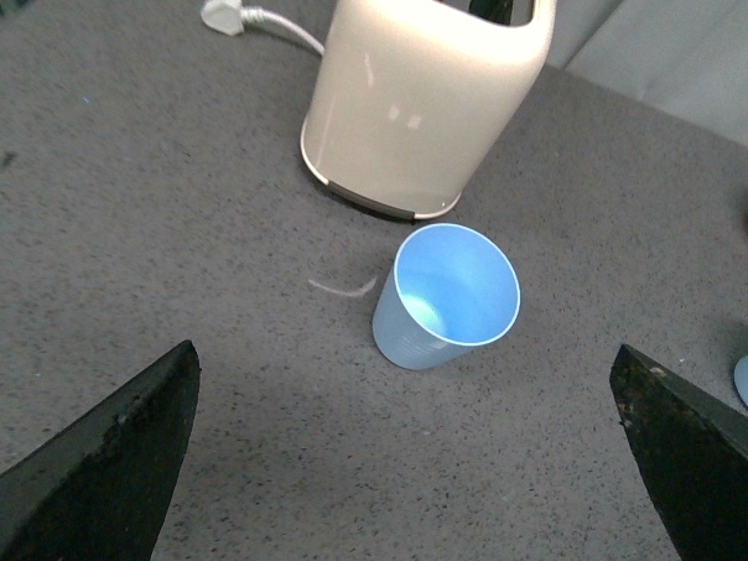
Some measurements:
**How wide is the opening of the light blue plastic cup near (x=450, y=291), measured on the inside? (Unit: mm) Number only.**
71

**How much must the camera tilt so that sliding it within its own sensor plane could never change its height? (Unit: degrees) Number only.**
33

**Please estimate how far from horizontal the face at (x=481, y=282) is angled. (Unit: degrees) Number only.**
83

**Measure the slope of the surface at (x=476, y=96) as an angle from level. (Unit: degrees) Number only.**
86

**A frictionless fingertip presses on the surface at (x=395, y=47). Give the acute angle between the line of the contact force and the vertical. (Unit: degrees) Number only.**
82

